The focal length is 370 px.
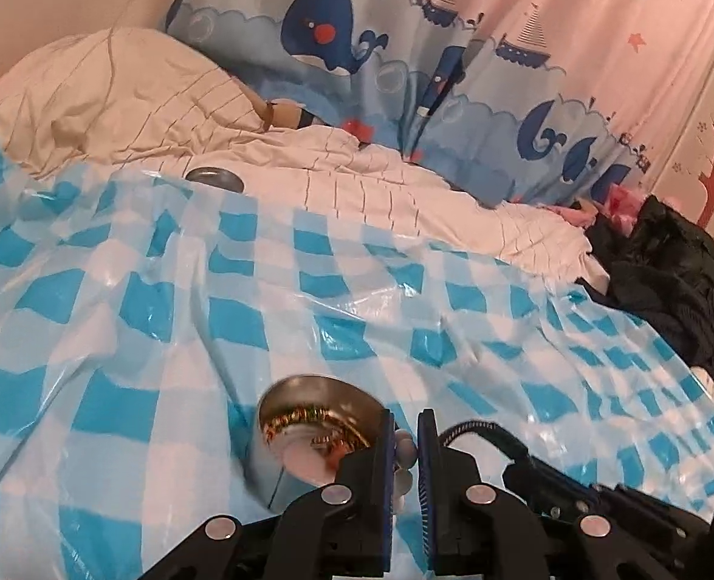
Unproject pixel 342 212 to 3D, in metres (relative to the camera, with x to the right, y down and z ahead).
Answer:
(-0.027, -0.137, 0.650)

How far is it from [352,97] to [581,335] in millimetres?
795

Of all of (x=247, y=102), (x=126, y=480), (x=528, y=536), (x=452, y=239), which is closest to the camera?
(x=528, y=536)

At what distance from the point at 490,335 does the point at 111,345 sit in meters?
0.436

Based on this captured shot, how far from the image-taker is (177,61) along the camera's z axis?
2.337ft

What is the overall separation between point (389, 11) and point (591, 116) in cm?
73.4

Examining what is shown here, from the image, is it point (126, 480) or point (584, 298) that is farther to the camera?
point (584, 298)

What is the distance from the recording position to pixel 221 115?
0.759 metres

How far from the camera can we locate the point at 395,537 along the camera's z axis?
20.7 cm

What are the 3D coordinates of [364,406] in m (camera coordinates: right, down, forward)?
(0.005, 0.084, 0.264)

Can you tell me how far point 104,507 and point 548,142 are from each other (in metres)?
1.241

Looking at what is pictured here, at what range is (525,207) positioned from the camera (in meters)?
1.028

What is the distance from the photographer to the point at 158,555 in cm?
14.2

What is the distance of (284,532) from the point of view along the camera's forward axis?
0.203 feet

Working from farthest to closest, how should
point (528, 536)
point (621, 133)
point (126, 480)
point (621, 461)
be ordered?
point (621, 133), point (621, 461), point (126, 480), point (528, 536)

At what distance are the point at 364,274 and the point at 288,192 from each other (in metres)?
0.257

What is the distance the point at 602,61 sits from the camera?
830 mm

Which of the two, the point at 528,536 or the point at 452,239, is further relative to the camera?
the point at 452,239

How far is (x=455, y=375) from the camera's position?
0.381 m

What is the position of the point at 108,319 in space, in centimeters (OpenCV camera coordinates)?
(-18.8, 1.6, 23.7)

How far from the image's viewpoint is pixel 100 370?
0.720ft

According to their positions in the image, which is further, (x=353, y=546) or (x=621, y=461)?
(x=621, y=461)

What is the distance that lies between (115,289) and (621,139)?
1.560 meters
